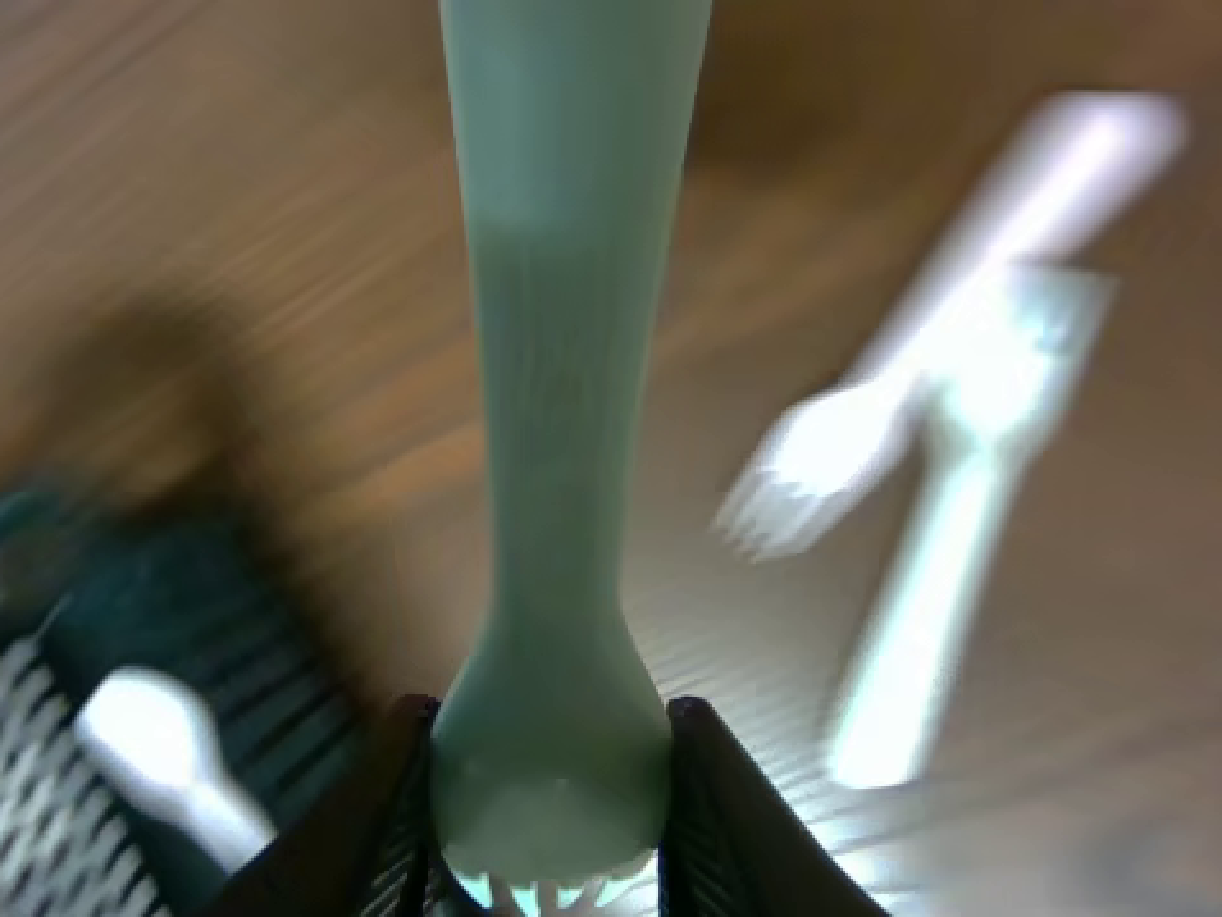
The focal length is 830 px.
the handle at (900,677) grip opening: 1.0in
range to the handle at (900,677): 10.0in
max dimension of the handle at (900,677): 4.3in
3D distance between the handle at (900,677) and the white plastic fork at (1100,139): 6.5in
